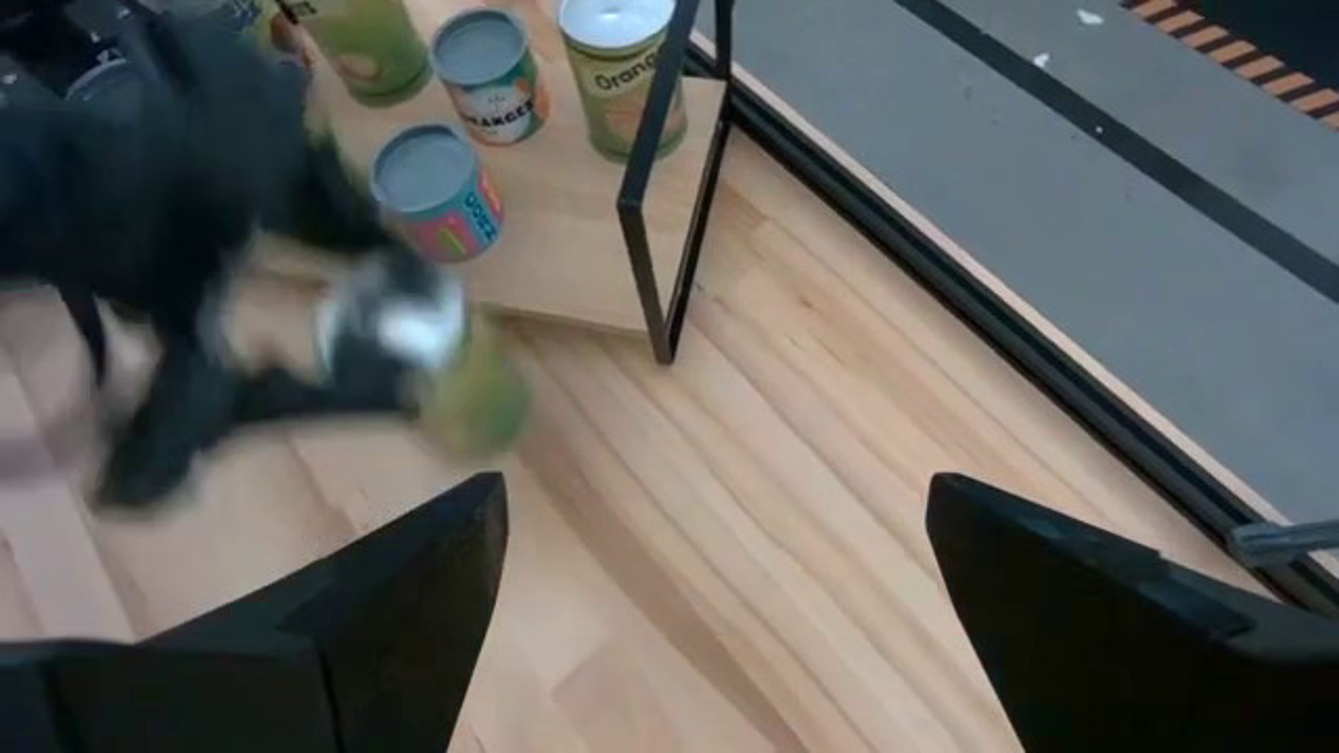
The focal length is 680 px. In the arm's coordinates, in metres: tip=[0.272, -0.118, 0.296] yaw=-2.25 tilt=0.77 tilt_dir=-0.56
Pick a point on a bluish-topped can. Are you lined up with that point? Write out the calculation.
Bluish-topped can: at (434, 191)
Spot straight below the gripper: (743, 624)
Gap right in the image ≈ -0.169 m
Gap up in the image ≈ 0.234 m
Image right, in the arm's axes = (cos(yaw), sin(yaw)) = (cos(-2.25), sin(-2.25)) = (-0.628, -0.778)
Image up, in the arm's axes = (-sin(yaw), cos(yaw)) = (0.778, -0.628)
Move = gap right · image right + gap up · image up = -0.169 · (-0.628, -0.778) + 0.234 · (0.778, -0.628) = (0.288, -0.015) m
Goal = tip + move = (0.272, -0.118) + (0.288, -0.015) = (0.560, -0.133) m
Distance to move = √(0.288² + (-0.015)²) = 0.288 m
Lined up (within 0.02 m)? 0.288 ≥ 0.02, so no
